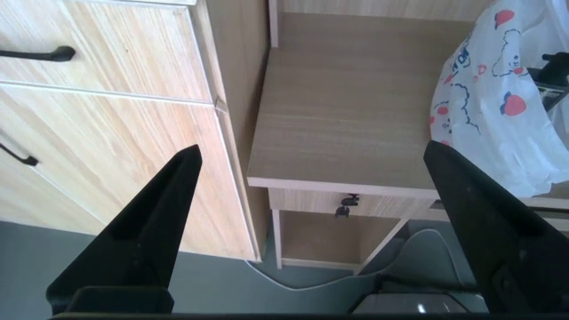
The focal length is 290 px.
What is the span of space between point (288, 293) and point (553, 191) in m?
0.822

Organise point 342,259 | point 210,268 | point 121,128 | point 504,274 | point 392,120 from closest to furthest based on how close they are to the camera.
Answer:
point 504,274, point 121,128, point 392,120, point 342,259, point 210,268

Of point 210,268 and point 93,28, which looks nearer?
point 93,28

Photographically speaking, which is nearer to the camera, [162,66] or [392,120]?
[162,66]

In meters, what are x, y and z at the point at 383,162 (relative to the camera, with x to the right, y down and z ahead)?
(0.162, -0.009, 0.477)

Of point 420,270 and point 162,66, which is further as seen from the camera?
point 420,270

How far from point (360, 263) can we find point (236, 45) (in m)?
0.796

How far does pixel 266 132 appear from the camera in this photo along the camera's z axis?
0.509 metres

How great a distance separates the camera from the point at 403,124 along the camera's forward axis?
52.4 centimetres

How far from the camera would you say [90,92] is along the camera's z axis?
15.70 inches

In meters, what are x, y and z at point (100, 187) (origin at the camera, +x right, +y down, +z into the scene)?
(-0.406, 0.042, 0.657)

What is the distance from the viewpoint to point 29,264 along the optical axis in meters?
1.112

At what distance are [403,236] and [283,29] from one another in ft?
2.888

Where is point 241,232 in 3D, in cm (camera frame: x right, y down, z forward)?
(-11.1, 17.1, 78.7)

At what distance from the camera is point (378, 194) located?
46.7 cm

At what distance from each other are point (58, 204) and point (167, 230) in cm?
92.8

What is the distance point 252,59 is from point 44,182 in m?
0.582

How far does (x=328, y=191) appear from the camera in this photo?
1.629 feet

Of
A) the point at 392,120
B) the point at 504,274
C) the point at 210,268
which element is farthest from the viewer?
the point at 210,268

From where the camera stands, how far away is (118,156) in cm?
53.3

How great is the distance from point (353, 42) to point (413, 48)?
133 millimetres

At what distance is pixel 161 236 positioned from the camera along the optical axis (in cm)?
9.5

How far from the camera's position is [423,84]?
584 mm
